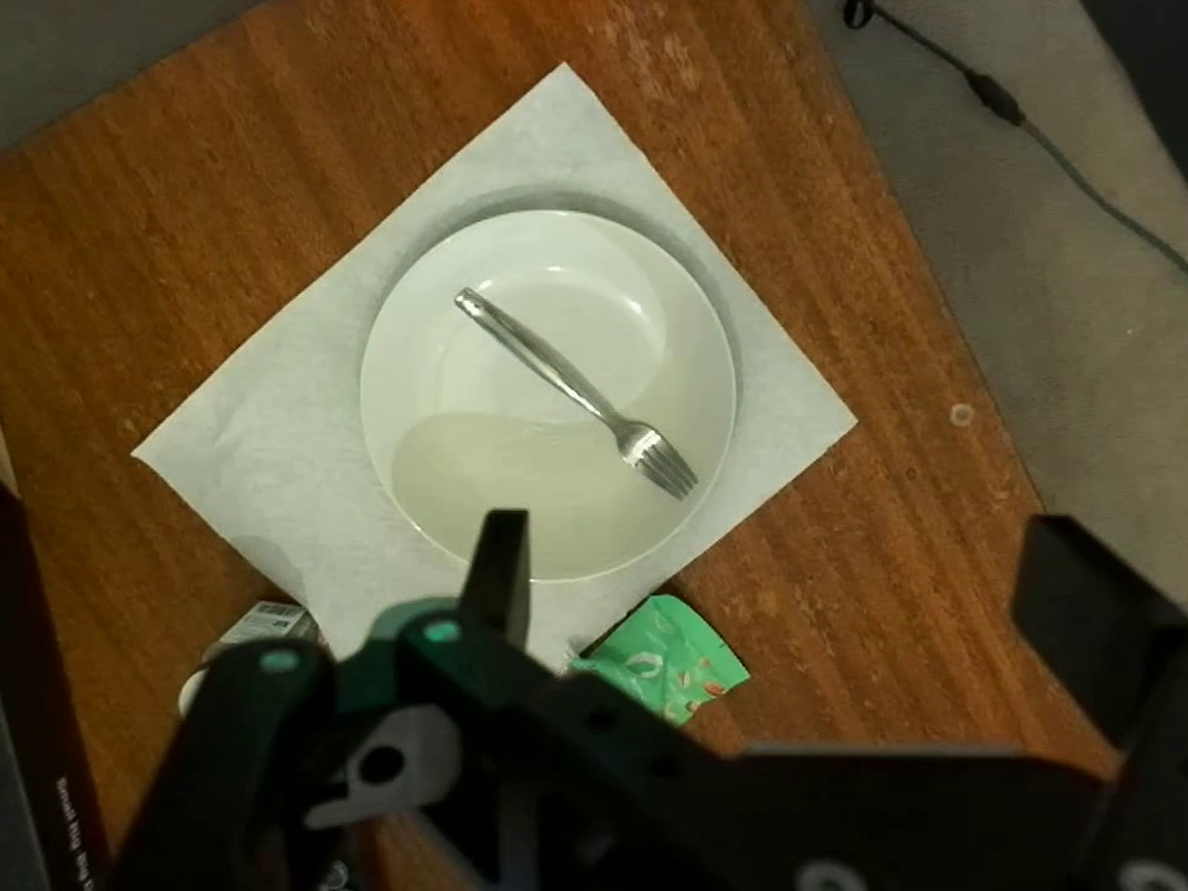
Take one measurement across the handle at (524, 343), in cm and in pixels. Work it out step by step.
Physical size: about 11.8 cm
Opposite edges: (460, 293), (617, 418)
Apparent size = sqrt((617 - 460)^2 + (418 - 293)^2) = 201 px
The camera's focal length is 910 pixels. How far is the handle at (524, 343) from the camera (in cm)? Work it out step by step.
Distance = focal length * physical size / apparent size = 910 * 11.8 / 201 = 53.4 cm
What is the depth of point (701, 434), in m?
0.55
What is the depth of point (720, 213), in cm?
54.6
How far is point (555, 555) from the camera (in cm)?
55.0
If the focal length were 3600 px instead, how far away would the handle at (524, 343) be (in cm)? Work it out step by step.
Distance = focal length * physical size / apparent size = 3600 * 11.8 / 201 = 211.3 cm
